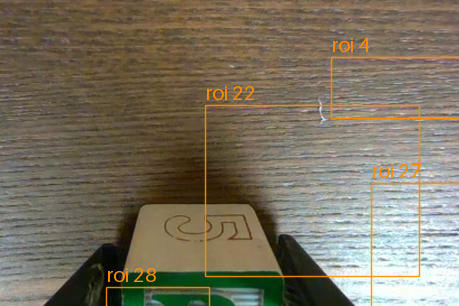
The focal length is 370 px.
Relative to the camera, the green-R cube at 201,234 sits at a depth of 8 centimeters.
